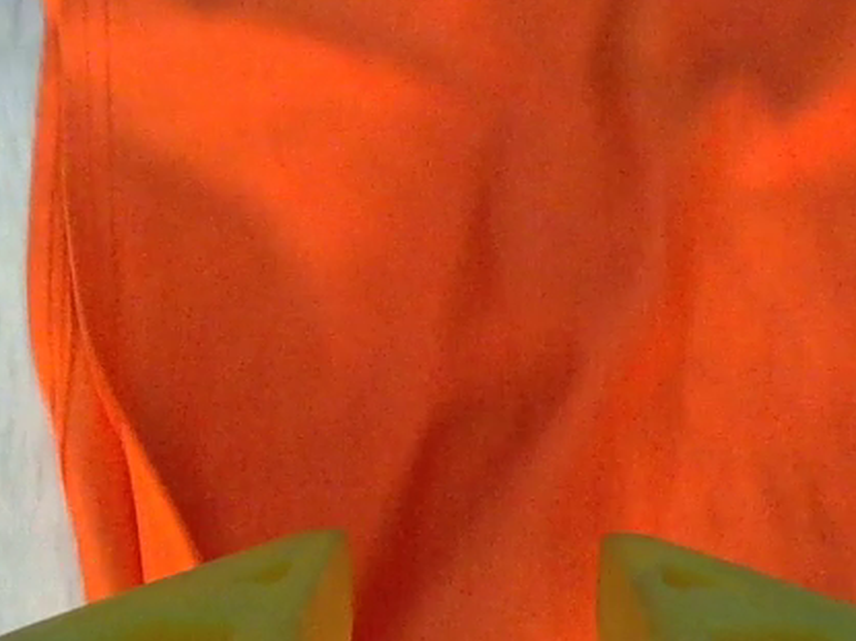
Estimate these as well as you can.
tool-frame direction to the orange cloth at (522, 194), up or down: down
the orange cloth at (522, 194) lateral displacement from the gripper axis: 0.02 m to the right
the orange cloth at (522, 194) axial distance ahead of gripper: 0.22 m
